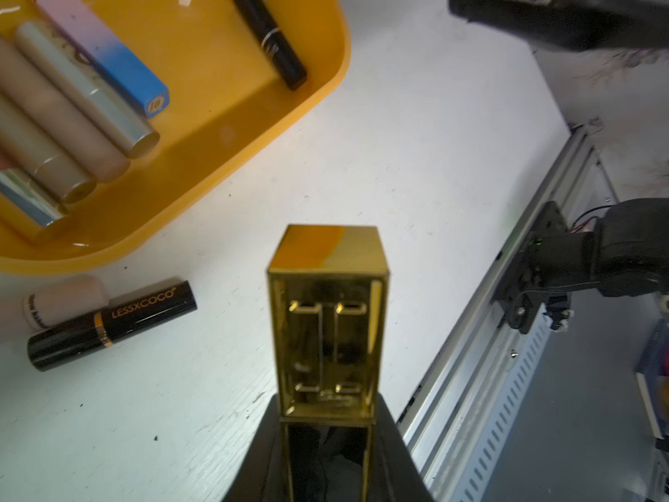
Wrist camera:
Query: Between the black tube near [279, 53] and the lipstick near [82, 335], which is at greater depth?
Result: the black tube
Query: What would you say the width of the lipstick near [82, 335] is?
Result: approx. 0.8 inches
